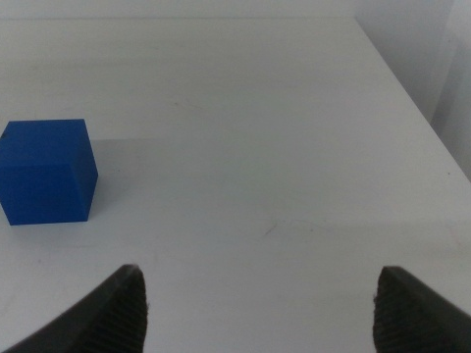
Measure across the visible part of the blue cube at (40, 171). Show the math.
Real span ≈ 6.9 cm
Edges: (38, 120), (43, 222)
Span in the image = √((43 - 38)² + (222 - 120)²) = 102 px
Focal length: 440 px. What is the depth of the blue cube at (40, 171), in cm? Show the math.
Distance from the camera = focal length · real span / span in the image = 440 · 6.9 / 102 = 29.8 cm
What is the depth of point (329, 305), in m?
0.26
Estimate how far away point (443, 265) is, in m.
0.28
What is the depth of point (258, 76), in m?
0.48
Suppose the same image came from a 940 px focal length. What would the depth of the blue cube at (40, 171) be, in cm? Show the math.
Distance from the camera = focal length · real span / span in the image = 940 · 6.9 / 102 = 63.6 cm
